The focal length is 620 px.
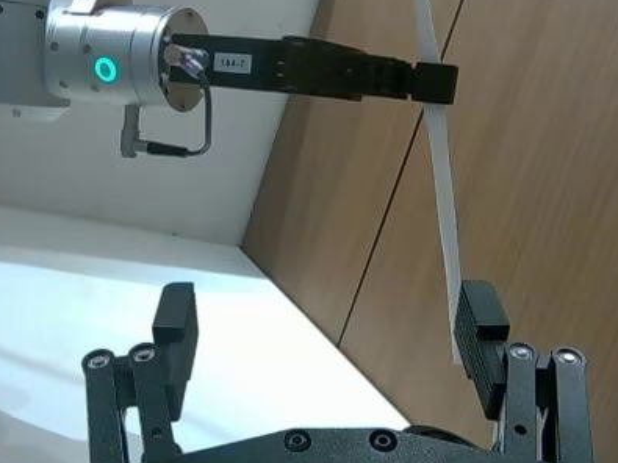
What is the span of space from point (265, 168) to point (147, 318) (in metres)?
0.536

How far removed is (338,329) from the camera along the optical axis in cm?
86.7

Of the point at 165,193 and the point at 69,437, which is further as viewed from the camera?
the point at 165,193

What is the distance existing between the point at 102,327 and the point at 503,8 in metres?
0.568

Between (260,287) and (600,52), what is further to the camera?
(260,287)

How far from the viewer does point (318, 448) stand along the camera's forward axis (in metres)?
0.129

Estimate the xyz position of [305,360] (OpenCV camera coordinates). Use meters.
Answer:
(-0.005, 0.163, 0.783)

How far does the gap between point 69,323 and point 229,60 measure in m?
0.456

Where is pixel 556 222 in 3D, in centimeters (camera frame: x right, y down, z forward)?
(22.2, -0.8, 56.0)

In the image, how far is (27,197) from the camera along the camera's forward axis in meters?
1.035

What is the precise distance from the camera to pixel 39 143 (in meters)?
1.013

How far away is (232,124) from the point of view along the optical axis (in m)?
1.160

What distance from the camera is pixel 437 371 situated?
659mm

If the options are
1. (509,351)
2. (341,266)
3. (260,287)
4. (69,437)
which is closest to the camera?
(509,351)

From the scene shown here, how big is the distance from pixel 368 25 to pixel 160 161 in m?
0.446

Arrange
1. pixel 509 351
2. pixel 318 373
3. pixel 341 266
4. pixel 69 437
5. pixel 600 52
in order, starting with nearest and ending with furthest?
pixel 509 351 < pixel 69 437 < pixel 600 52 < pixel 318 373 < pixel 341 266

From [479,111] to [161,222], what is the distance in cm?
68.4

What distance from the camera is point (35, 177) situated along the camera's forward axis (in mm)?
1029

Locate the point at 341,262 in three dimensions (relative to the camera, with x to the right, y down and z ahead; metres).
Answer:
(0.047, 0.044, 0.899)

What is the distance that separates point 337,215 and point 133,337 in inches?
14.73

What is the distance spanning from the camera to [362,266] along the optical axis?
85.0 centimetres

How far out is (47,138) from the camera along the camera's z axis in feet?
3.331

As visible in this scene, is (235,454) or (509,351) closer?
(235,454)
